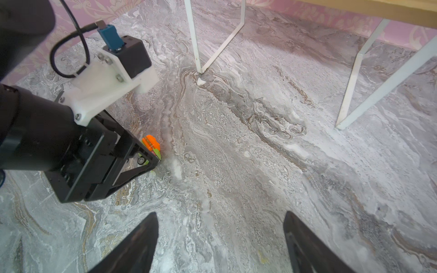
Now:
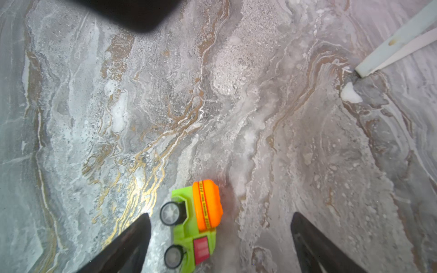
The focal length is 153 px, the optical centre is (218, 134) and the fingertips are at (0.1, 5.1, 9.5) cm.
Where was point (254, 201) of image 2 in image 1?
[177, 139]
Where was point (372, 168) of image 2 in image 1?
[218, 102]
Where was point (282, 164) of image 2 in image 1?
[183, 120]
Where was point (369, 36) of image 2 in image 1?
[200, 57]
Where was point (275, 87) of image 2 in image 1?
[169, 95]
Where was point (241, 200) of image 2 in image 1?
[172, 142]
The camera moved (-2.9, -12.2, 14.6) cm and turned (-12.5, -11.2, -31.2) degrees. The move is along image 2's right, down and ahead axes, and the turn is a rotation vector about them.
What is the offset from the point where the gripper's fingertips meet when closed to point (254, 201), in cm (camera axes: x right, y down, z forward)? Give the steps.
In image 1: (177, 139)
Lens distortion: small
Corrected for the turn = (177, 139) rotated by (12.5, 11.2, 31.2) degrees = (218, 93)
Parallax in y = 93 − 201 = -108 px
Pixels from centre = 93 − 134 = -41 px
Depth = (focal length × move down − pixels from centre × move ahead) ÷ parallax = (153 × (-12.2) − (-41) × 14.6) ÷ (-108) = (-1866.6 − (-598.6)) ÷ (-108) = -1268 ÷ (-108) = 11.7 cm
Right of the camera ≈ 2.8 cm
Down from the camera ≈ 4.8 cm
From the fingertips = (right, down, depth) − fingertips = (2.8, 4.8, 11.7) − (0.1, 5.1, 9.5) = (2.7, -0.3, 2.2) cm
Is that point where the fingertips would close? no
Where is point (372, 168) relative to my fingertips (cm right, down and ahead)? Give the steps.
In image 1: (218, 102)
Lens distortion: small
Corrected for the turn = (218, 102) rotated by (12.5, 11.2, 31.2) degrees = (276, 79)
Parallax in x = 276 − 372 = -96 px
Pixels from centre = 276 − 218 = 58 px
Depth = (focal length × move right − pixels from centre × move ahead) ÷ parallax = (153 × (-2.9) − 58 × 14.6) ÷ (-96) = (-443.7 − 846.8) ÷ (-96) = -1290.5 ÷ (-96) = 13.4 cm
Right of the camera ≈ 13.5 cm
Down from the camera ≈ 2.8 cm
From the fingertips = (right, down, depth) − fingertips = (13.5, 2.8, 13.4) − (0.1, 5.1, 9.5) = (13.4, -2.3, 3.9) cm
Is that point where the fingertips would close? no
